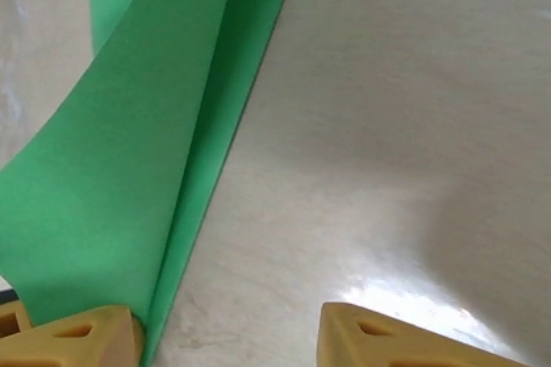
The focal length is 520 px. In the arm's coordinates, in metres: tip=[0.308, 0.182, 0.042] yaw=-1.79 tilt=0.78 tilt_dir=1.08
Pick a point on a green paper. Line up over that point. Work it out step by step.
Green paper: at (147, 129)
Going straight down, the gripper lands at: (325, 263)
Offset right in the picture ~ -0.030 m
Offset up in the picture ~ 0.030 m
Picture right, in the arm's axes = (cos(yaw), sin(yaw)) = (cos(-1.79), sin(-1.79)) = (-0.217, -0.976)
Picture up, in the arm's axes = (-sin(yaw), cos(yaw)) = (0.976, -0.217)
Move = offset right * picture right + offset up * picture up = -0.030 * (-0.217, -0.976) + 0.030 * (0.976, -0.217) = (0.036, 0.023) m
Target = tip + move = (0.308, 0.182) + (0.036, 0.023) = (0.344, 0.205) m
Distance to move = sqrt(0.036**2 + 0.023**2) = 0.043 m
Lined up before moving (within 0.02 m)? 0.043 >= 0.02, so no
